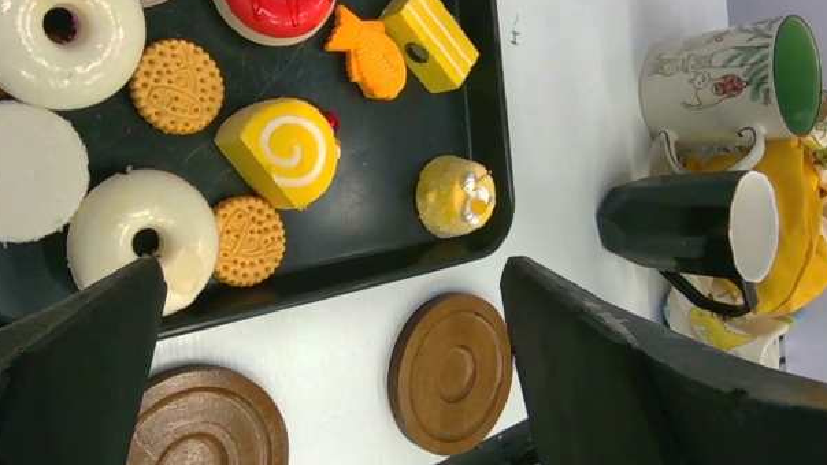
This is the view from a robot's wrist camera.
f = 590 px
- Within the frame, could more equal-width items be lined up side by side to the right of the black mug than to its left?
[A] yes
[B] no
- B
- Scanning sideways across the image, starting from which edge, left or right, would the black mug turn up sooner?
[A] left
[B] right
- B
